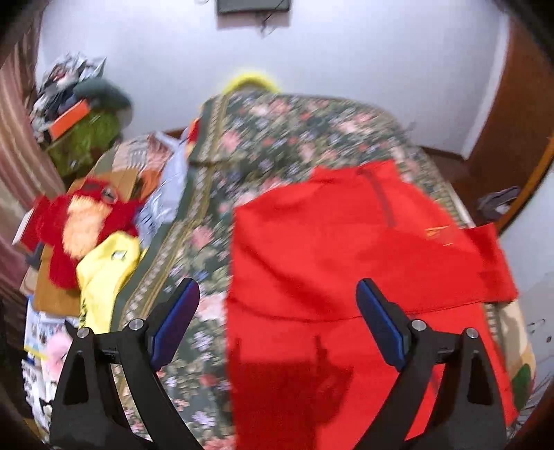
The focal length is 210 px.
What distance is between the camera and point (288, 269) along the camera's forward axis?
32.0 centimetres

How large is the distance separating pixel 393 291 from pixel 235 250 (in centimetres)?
27.5

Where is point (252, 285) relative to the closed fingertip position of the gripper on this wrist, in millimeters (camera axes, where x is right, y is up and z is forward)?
(-38, -62, 190)

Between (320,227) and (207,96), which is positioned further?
(207,96)

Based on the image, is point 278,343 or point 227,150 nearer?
point 278,343

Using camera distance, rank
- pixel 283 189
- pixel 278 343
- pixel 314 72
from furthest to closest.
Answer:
pixel 314 72 > pixel 283 189 > pixel 278 343

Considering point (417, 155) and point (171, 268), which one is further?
point (417, 155)

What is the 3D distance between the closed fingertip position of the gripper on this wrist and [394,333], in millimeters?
80

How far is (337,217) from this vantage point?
14.54 inches

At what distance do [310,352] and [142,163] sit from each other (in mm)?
864

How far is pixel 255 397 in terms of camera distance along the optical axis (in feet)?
0.666

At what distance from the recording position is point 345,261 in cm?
30.6

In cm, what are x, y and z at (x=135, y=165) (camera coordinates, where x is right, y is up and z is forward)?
(-58.4, 23.7, 70.8)

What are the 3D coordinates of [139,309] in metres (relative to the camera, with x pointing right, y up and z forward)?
(-0.206, -0.129, 0.249)

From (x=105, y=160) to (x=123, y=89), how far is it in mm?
736

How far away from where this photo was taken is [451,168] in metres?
1.458

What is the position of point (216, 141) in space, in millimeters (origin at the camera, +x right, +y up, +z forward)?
(-140, 190, 453)

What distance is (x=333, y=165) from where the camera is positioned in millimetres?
485

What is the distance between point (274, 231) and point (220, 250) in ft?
0.365

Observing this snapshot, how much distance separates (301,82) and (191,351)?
1428mm

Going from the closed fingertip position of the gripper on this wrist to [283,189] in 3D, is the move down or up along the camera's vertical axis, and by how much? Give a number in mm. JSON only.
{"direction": "up", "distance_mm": 100}

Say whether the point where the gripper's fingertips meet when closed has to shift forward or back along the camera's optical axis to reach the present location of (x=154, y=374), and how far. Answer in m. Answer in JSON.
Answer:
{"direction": "back", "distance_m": 0.083}

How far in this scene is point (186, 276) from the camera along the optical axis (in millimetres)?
345

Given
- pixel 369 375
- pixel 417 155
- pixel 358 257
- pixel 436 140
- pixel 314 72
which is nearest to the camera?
pixel 369 375

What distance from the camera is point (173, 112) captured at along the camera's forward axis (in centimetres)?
120.0

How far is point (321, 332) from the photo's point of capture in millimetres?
258

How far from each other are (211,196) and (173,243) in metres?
0.140
